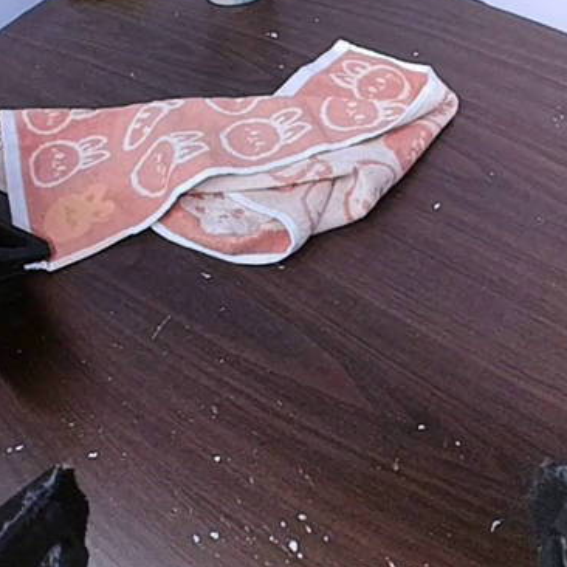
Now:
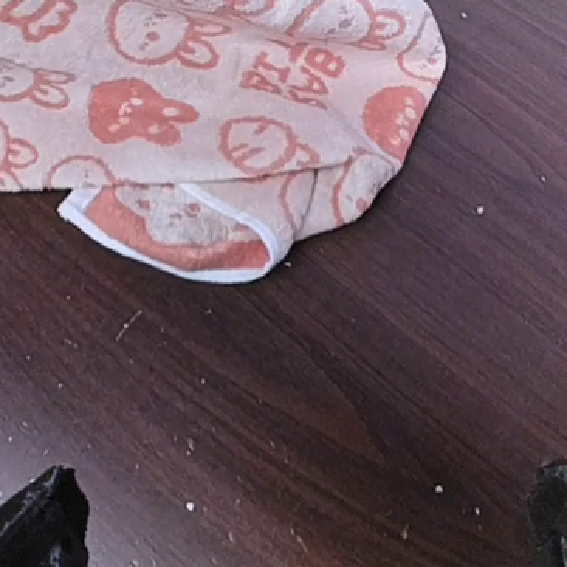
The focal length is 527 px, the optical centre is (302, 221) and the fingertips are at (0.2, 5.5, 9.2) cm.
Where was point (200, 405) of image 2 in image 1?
[221, 379]
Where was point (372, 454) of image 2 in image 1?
[361, 403]
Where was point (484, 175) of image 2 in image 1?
[438, 179]
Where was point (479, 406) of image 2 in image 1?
[449, 358]
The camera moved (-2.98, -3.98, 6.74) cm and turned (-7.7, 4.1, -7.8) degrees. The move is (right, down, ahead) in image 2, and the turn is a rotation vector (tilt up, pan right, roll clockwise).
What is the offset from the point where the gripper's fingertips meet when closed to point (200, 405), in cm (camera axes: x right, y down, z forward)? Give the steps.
Same point in image 1: (221, 379)
Lens distortion: large, but it mostly cancels out here
Corrected for the turn = (221, 379) rotated by (7.7, -4.1, 7.8) degrees = (169, 292)
Shift in y = 292 - 405 = -113 px
Pixels from centre = 292 - 221 = 71 px
Depth = (focal length * move down - pixels from centre * move ahead) / shift = (527 * (-3.98) - 71 * 6.74) / (-113) = (-2097.46 - 478.54) / (-113) = -2576 / (-113) = 22.8 cm
Right of the camera ≈ -4.6 cm
Down from the camera ≈ 8.4 cm
Offset = (right, down, depth) - fingertips = (-4.6, 8.4, 22.8) - (0.2, 5.5, 9.2) = (-4.8, 2.9, 13.6) cm
Between the fingers? no
